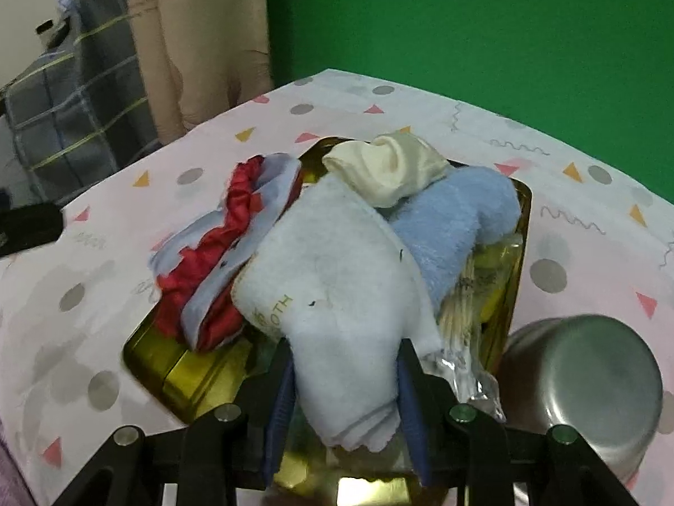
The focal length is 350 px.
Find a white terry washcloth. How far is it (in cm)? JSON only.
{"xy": [332, 281], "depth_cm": 11.8}
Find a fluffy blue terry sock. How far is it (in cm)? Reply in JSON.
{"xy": [472, 205], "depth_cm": 14.8}
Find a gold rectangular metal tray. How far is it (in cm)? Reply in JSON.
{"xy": [186, 377], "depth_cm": 19.2}
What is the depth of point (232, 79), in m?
0.535
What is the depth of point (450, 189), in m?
0.150
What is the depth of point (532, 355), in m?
0.156
